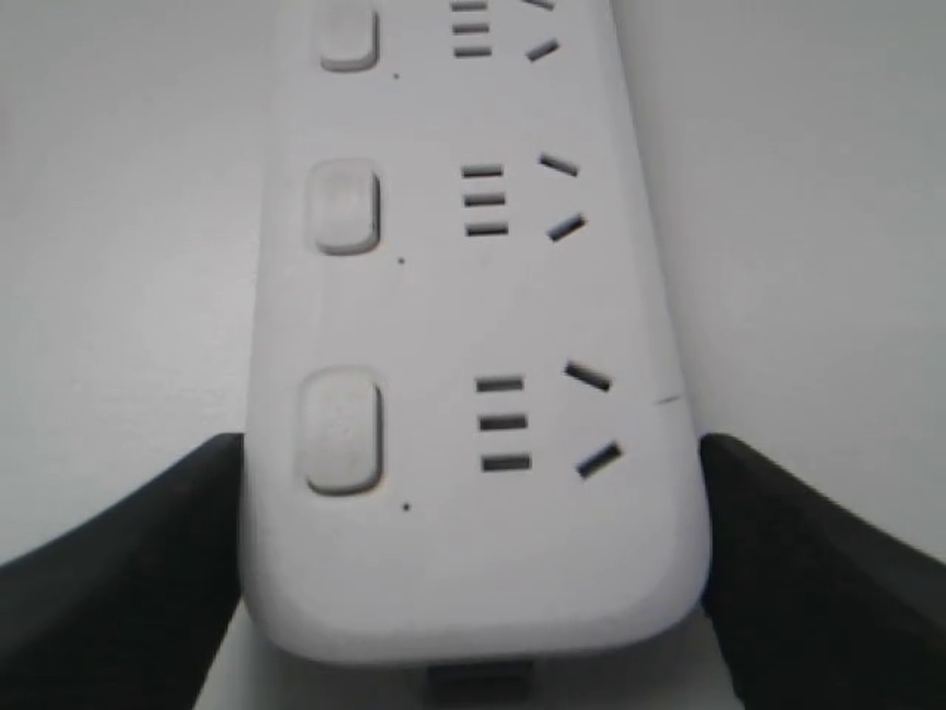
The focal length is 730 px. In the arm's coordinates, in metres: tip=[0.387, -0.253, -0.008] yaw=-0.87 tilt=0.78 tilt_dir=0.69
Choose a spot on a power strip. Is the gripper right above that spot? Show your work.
Power strip: at (475, 484)
Spot straight below the gripper: (480, 516)
Error right in the image ≈ -0.002 m
Error up in the image ≈ 0.001 m
Image right, in the arm's axes = (cos(yaw), sin(yaw)) = (cos(-0.87), sin(-0.87)) = (0.645, -0.764)
Image up, in the arm's axes = (-sin(yaw), cos(yaw)) = (0.764, 0.645)
Move = error right · image right + error up · image up = -0.002 · (0.645, -0.764) + 0.001 · (0.764, 0.645) = (-0.001, 0.002) m
New position = tip + move = (0.387, -0.253) + (-0.001, 0.002) = (0.386, -0.251) m
Length of the move = √((-0.001)² + 0.002²) = 0.002 m
Lined up (within 0.02 m)? 0.002 < 0.02, so yes
